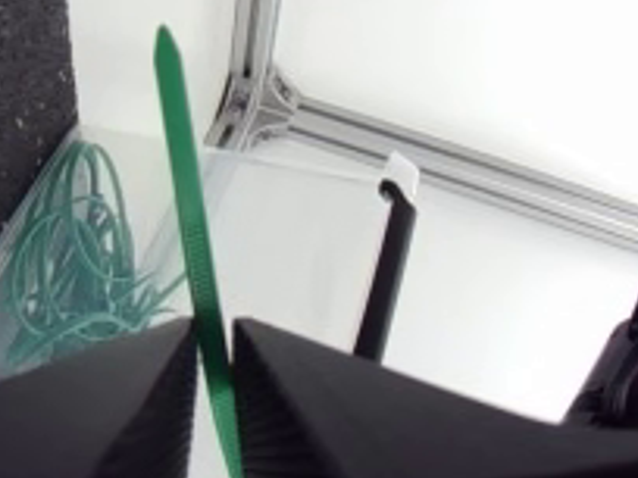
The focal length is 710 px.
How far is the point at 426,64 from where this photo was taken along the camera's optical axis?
762 millimetres

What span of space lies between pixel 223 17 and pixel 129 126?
0.223 m

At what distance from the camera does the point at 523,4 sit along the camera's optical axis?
672mm

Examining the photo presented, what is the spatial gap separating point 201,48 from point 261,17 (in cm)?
11.7

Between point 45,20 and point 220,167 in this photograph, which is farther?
point 220,167

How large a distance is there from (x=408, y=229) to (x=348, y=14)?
0.480 meters

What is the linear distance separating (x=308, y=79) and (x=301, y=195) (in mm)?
508

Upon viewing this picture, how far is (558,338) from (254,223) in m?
0.552

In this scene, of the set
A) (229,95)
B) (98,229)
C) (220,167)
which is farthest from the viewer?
(229,95)

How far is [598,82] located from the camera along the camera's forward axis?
0.720 m

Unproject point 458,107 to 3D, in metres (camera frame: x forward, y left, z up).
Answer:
(0.797, -0.162, 0.147)

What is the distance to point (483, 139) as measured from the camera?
2.709 feet

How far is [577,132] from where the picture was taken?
78.2cm

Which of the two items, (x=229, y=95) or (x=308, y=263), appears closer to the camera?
(x=308, y=263)

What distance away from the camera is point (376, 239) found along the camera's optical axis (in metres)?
0.325

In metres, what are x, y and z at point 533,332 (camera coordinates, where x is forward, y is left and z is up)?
(0.774, -0.242, -0.109)

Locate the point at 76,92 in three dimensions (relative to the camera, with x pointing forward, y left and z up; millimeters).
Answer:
(343, 123, 74)

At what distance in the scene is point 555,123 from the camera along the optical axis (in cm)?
77.8

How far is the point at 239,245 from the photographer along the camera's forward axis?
321 mm

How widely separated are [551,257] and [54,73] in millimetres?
674

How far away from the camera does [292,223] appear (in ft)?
1.082

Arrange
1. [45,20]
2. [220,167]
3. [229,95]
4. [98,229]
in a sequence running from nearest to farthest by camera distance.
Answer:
[45,20] → [98,229] → [220,167] → [229,95]
